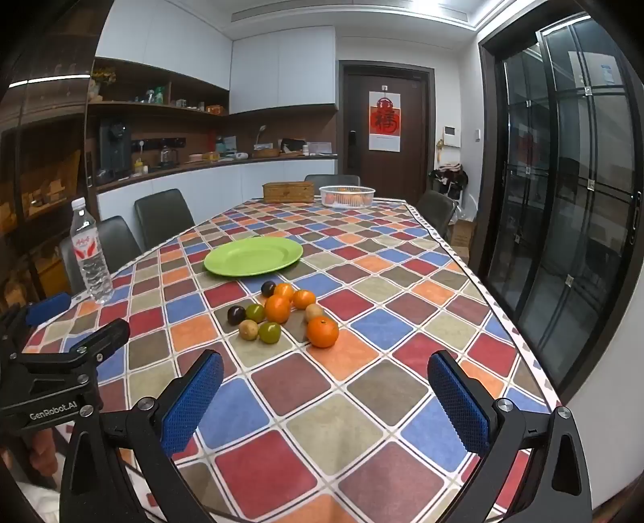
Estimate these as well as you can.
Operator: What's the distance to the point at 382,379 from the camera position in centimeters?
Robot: 25.3
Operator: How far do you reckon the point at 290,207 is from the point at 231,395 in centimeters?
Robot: 96.8
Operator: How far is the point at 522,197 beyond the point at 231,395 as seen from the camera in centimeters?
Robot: 105.1
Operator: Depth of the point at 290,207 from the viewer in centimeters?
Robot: 108.6
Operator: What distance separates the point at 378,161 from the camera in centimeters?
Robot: 238.3
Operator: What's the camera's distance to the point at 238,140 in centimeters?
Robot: 222.9
